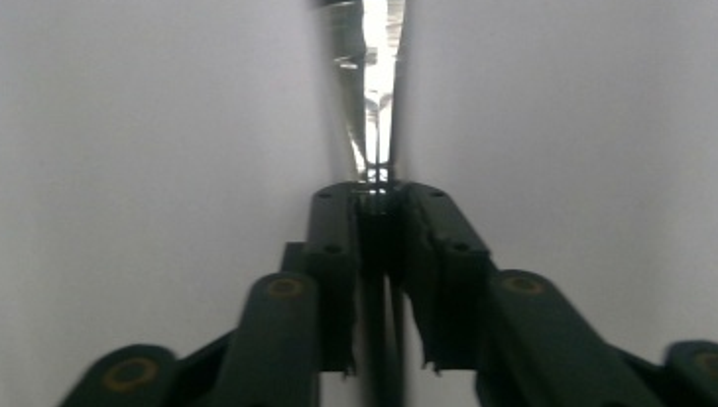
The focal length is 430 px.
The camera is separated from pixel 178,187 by 105 mm.
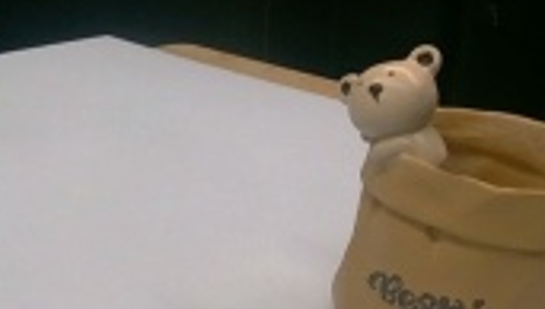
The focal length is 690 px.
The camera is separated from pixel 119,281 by 285 mm.
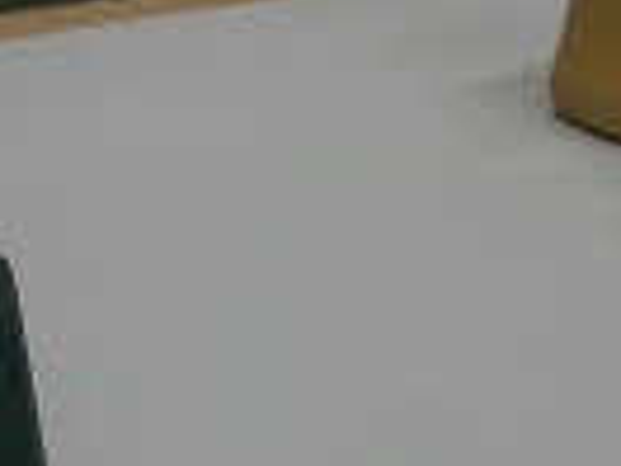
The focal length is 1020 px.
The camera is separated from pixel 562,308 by 278 mm.
